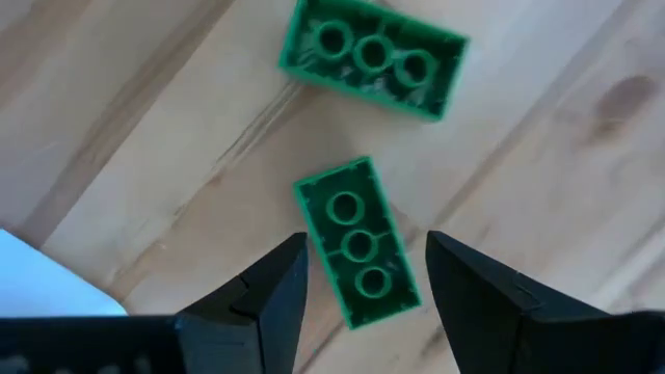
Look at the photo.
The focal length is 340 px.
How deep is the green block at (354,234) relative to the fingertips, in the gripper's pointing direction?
0.019 metres
